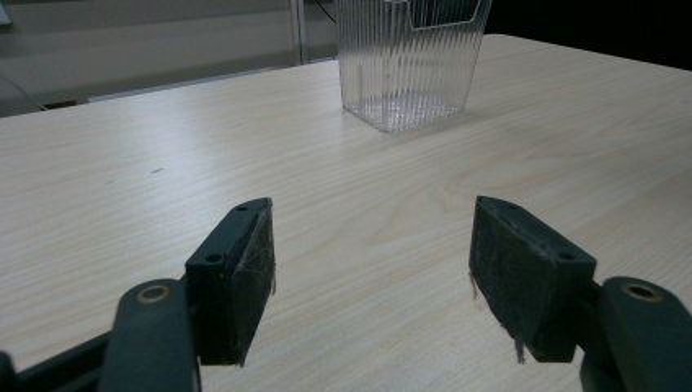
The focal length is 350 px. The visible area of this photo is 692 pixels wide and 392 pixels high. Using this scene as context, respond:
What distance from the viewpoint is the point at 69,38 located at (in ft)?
3.707

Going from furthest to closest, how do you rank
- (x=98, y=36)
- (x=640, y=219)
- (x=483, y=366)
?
(x=98, y=36) > (x=640, y=219) > (x=483, y=366)

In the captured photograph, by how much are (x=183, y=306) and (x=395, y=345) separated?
0.108 metres

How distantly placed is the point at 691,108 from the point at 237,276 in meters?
0.478

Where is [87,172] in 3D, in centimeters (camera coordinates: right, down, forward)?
(-19.3, -1.7, 26.3)

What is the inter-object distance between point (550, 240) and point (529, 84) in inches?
16.34

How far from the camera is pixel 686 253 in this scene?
19.0 centimetres

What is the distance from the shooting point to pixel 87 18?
3.694 feet

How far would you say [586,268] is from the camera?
2.56 inches

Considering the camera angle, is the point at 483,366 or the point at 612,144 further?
the point at 612,144

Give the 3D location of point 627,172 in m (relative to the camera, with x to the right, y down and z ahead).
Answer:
(0.210, -0.017, 0.259)

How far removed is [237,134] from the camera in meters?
0.314

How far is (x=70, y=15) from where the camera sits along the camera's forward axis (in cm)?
110.4

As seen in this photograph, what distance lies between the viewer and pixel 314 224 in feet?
0.694

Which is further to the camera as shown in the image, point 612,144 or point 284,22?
point 284,22

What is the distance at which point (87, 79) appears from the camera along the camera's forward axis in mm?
1211

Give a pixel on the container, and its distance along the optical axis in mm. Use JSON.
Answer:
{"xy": [413, 62], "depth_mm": 280}
